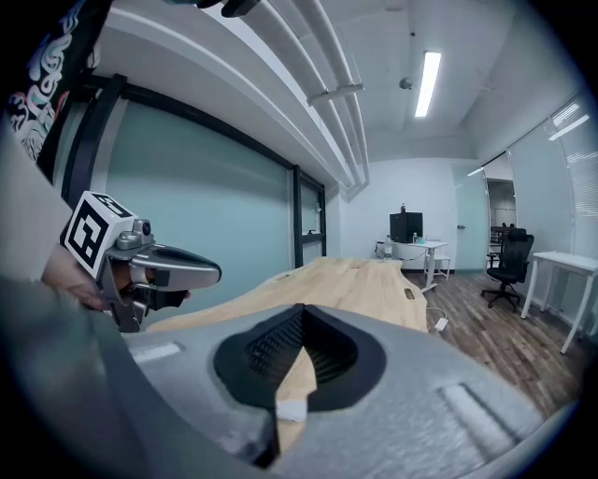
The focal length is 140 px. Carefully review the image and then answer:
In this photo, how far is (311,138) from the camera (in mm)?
1393

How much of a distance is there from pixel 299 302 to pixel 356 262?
2.590 ft

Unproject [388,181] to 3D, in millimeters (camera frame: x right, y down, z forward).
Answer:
(1986, -1235, 2800)

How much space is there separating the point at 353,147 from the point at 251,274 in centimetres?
320.9

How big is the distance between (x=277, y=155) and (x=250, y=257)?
1.021m

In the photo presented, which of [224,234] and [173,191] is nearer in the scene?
[173,191]

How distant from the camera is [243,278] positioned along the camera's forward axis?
1072 millimetres

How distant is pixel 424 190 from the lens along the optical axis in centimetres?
242.4

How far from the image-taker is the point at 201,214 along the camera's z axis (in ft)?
2.547

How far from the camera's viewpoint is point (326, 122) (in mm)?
1099

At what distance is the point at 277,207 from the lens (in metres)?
1.444

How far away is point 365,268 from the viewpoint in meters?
0.977

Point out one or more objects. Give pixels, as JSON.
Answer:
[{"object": "office chair", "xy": [504, 268]}]

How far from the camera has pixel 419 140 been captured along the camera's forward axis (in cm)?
236.6

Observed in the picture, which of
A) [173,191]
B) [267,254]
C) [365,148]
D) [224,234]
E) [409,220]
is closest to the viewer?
[173,191]

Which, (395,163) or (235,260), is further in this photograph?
(395,163)

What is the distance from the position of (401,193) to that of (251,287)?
334.9cm

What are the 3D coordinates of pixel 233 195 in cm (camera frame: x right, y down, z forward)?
(-50.4, -30.3, 98.0)
